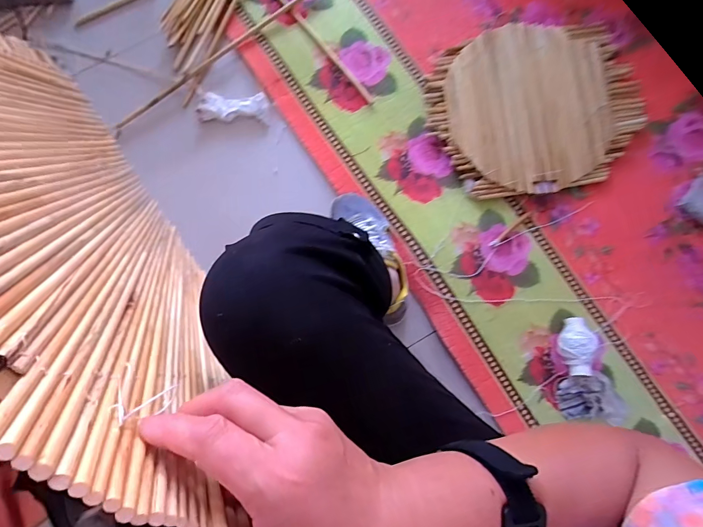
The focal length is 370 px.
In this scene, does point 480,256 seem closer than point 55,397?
No

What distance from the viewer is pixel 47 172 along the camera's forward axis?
29.6 centimetres

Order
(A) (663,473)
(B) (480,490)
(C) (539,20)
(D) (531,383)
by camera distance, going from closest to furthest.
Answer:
1. (B) (480,490)
2. (A) (663,473)
3. (D) (531,383)
4. (C) (539,20)

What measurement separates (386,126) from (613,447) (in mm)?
629

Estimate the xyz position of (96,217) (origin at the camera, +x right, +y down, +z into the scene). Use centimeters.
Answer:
(-22.8, -4.1, 33.5)

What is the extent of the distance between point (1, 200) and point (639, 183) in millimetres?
894

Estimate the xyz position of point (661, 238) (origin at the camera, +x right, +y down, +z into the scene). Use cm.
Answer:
(58.9, -4.8, 71.1)

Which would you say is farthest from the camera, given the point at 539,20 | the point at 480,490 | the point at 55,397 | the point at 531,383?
the point at 539,20

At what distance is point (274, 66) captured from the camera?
0.751m

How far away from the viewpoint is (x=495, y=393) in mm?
670

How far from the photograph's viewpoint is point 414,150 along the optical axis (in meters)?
0.730

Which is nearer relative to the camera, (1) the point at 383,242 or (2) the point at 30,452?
(2) the point at 30,452

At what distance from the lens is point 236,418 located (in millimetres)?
178

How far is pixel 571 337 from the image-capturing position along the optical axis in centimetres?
65.2

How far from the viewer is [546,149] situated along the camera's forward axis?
710 millimetres

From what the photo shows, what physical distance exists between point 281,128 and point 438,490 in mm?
685

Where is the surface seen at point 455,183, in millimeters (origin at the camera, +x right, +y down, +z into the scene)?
(198, -153, 715)

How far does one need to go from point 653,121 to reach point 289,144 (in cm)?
75.7

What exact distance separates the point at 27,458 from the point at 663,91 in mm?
1062

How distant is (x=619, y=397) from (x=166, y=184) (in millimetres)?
936

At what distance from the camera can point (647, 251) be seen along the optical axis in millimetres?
688

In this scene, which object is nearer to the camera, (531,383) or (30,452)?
(30,452)

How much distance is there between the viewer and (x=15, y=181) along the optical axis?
24.4 centimetres
